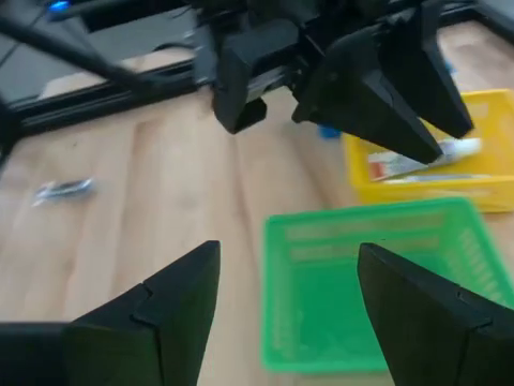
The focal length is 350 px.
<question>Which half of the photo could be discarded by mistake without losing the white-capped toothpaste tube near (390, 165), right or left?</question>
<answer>left</answer>
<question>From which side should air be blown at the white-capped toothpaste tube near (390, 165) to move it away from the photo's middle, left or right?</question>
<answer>left</answer>
